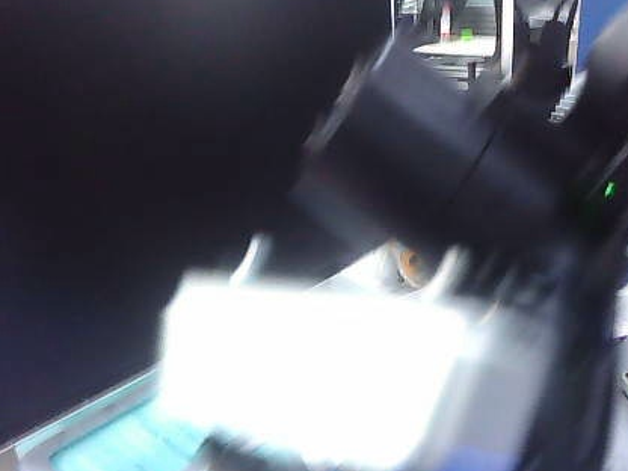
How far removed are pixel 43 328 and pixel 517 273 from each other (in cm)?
36.3

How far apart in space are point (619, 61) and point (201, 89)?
0.361 metres

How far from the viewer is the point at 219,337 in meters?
0.129

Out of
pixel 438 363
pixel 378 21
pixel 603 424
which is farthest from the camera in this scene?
pixel 378 21

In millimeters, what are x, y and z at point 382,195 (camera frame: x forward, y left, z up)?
(211, -21, 12)

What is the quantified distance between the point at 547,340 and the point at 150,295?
38.3cm

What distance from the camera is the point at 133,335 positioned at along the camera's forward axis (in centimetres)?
52.1

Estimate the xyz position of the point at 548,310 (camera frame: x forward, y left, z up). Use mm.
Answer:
(194, -67, -21)

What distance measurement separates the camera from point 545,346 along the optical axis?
0.187 meters

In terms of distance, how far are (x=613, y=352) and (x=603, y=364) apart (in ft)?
0.036

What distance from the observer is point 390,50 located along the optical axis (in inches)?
8.02

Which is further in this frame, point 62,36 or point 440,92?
point 62,36

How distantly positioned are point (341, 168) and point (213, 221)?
13.80 inches

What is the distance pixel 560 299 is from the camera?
19.8 cm

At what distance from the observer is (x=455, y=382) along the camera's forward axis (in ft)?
0.573

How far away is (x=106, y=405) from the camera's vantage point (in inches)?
25.12

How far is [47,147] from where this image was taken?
1.446ft

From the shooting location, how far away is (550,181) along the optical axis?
208 millimetres

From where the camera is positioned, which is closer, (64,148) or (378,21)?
(64,148)

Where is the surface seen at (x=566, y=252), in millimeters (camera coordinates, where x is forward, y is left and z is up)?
(205, -77, -5)

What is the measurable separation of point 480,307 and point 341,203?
2.22 inches

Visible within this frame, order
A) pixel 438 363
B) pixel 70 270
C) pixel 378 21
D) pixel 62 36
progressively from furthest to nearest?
pixel 378 21, pixel 70 270, pixel 62 36, pixel 438 363

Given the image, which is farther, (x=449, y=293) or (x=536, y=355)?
(x=449, y=293)
